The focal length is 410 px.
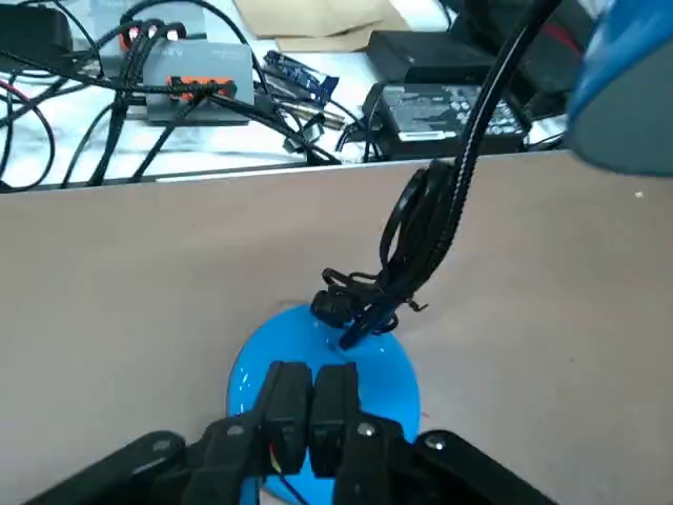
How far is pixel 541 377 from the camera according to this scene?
0.357 meters

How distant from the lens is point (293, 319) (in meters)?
0.298

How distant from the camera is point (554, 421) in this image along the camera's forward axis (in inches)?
13.44

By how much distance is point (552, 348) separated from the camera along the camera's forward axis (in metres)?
0.376

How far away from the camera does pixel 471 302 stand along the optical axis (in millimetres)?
372

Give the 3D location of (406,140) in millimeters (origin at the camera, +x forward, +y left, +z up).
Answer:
(408, -67, 117)

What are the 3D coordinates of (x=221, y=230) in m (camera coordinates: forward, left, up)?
(0.327, 0.095, 0.021)

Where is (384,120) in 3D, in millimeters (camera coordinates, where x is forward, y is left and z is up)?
(424, -47, 142)

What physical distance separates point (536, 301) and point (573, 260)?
0.086 metres

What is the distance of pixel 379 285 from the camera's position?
0.218 meters

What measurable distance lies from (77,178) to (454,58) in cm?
41.5

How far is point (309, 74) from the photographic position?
1.438 feet

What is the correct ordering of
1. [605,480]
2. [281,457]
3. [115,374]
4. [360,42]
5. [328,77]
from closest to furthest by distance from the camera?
[281,457]
[115,374]
[605,480]
[328,77]
[360,42]

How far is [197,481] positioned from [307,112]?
38.4cm

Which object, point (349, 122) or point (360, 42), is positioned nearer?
point (349, 122)

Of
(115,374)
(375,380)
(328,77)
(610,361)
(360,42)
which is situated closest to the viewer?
(115,374)

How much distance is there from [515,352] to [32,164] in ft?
1.400

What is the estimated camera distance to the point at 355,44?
502 mm

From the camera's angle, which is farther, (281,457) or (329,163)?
(329,163)

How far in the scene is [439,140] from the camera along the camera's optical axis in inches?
16.78

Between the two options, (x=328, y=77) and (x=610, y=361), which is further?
(x=328, y=77)

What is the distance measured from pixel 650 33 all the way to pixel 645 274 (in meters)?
0.485

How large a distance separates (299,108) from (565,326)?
1.116 ft
